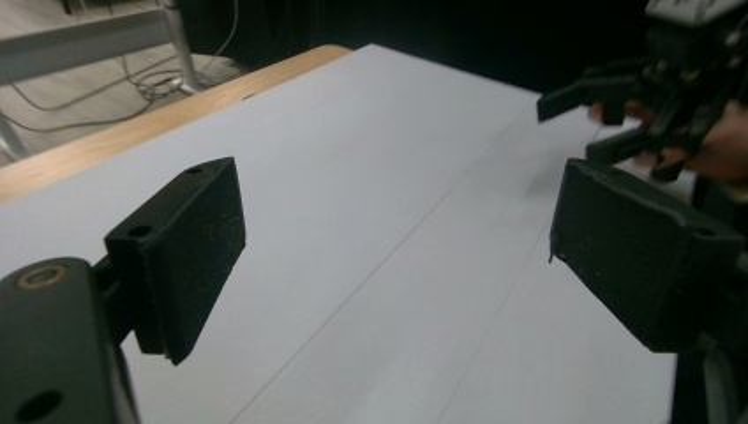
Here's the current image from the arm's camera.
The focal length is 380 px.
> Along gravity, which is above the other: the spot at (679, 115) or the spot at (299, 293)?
the spot at (679, 115)
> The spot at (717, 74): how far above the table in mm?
132 mm
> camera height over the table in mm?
225 mm
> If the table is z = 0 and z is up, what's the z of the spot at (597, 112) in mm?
75 mm
